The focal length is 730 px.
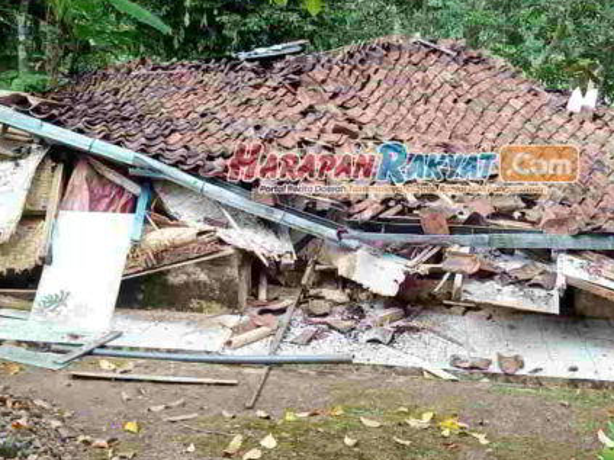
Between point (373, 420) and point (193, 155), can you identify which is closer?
point (373, 420)

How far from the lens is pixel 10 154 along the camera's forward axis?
8065mm

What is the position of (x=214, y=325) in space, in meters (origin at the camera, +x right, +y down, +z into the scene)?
(-0.89, 0.93, 7.20)

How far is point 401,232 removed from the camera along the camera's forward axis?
23.7ft

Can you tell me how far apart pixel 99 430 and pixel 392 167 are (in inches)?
156

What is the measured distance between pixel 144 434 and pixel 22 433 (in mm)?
842

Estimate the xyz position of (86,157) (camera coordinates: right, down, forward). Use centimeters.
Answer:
(-236, -78, 811)

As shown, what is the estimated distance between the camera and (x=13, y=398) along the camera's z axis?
5329mm

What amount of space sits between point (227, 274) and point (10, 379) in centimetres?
214

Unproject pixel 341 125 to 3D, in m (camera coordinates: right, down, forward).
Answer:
(0.41, -1.20, 8.38)

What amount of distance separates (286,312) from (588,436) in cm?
319

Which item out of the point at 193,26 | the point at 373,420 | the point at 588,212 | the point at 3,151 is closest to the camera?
the point at 373,420

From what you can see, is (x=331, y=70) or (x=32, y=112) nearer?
(x=32, y=112)

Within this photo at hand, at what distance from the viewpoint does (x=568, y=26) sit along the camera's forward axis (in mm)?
14057

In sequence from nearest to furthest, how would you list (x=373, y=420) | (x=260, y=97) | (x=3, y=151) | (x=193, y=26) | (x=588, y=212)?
(x=373, y=420)
(x=588, y=212)
(x=3, y=151)
(x=260, y=97)
(x=193, y=26)

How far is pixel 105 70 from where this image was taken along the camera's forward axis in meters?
11.6

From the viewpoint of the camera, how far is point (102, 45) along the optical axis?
14.0 metres

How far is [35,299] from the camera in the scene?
7.41 m

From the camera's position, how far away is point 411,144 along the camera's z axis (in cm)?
791

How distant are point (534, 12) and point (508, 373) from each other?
34.1 ft

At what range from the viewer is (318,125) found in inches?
339

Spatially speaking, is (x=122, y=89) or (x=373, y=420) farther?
(x=122, y=89)

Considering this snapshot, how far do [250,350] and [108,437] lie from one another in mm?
1860
